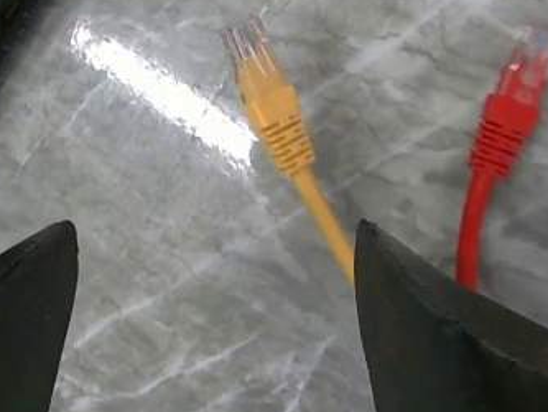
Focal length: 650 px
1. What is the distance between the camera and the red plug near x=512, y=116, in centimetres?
around 18 centimeters
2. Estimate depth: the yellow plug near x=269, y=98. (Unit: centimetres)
around 17 centimeters
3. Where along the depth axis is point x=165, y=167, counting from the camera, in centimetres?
around 22 centimeters
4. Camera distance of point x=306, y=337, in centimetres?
around 22 centimeters
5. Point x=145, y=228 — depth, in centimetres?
around 23 centimeters
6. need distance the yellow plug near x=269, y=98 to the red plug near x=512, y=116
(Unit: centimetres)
around 7 centimeters
